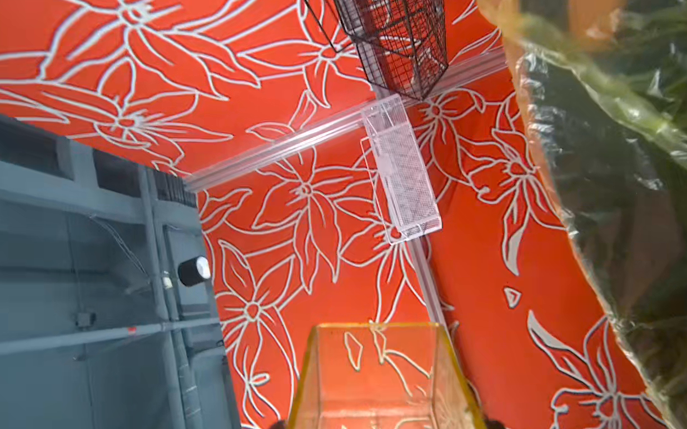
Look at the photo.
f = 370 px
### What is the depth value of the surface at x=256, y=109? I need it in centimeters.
78.9

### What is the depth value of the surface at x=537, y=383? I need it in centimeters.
70.4

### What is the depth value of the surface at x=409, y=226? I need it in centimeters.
67.0

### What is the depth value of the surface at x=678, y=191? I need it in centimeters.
15.1

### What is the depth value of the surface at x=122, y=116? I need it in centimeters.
69.6

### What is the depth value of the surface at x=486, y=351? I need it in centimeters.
74.7

